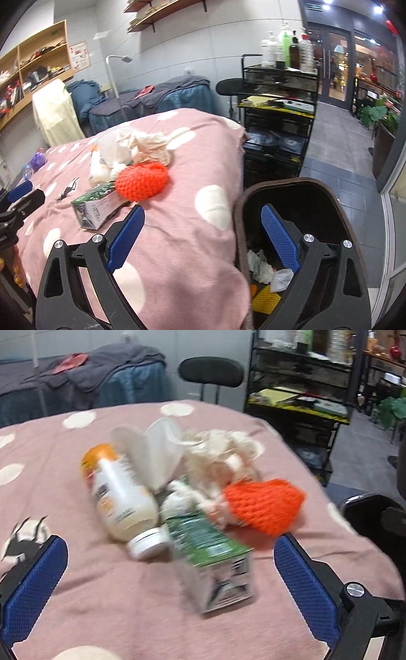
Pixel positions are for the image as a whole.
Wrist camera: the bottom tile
distance camera to point (161, 623)	18 cm
closer one (point (257, 472), point (317, 456))	point (257, 472)
true distance point (281, 421) to point (152, 400)	58 cm
point (44, 470) range from camera	34 cm
point (281, 421) distance from viewpoint	87 cm
straight-line distance point (161, 623) to point (257, 472)	24 cm
distance from camera to point (155, 339)	123 cm
point (152, 400) distance from lens	109 cm
